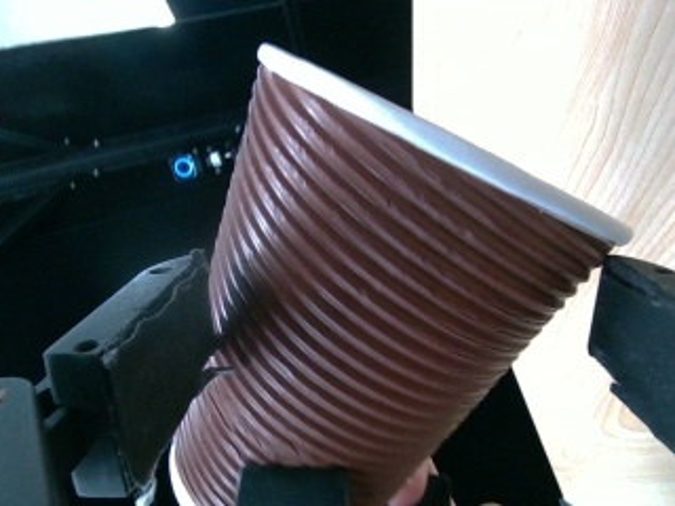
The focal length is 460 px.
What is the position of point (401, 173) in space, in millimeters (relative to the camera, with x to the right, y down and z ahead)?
(12, -15, 84)

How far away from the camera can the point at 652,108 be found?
184 millimetres

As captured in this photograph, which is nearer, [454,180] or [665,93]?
[454,180]

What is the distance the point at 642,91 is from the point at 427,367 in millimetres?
180

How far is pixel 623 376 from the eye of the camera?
8.4cm

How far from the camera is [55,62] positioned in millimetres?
1224

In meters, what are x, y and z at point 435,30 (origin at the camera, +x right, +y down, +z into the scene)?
(0.106, -0.240, 0.486)

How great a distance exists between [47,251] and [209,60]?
70.7 cm

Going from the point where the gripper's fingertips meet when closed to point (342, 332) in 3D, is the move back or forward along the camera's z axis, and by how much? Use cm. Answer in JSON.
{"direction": "back", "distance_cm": 3.1}

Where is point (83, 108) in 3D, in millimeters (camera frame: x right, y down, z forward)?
(-717, -410, 1334)

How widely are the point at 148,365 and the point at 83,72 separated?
144.8cm

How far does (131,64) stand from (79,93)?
0.169 metres

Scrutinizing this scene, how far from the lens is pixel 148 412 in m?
0.074

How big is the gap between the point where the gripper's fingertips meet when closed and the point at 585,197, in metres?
0.196

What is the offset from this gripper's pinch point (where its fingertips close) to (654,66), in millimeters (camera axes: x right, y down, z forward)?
(114, -83, 66)

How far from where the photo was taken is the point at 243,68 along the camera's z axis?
138.6 cm

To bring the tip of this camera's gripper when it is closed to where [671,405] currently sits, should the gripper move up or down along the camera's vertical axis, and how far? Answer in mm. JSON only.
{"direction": "down", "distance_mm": 19}

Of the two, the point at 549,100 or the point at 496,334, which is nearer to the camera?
the point at 496,334

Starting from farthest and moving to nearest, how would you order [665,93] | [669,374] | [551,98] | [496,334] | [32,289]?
1. [32,289]
2. [551,98]
3. [665,93]
4. [496,334]
5. [669,374]

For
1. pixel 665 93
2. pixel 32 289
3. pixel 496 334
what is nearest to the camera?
pixel 496 334

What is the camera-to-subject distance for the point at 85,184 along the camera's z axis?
4.667 feet

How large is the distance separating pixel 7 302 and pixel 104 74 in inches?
25.88

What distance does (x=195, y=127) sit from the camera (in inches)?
56.93

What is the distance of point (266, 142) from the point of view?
0.268ft

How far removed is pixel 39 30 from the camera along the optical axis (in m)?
1.154

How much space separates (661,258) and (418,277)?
0.566 ft
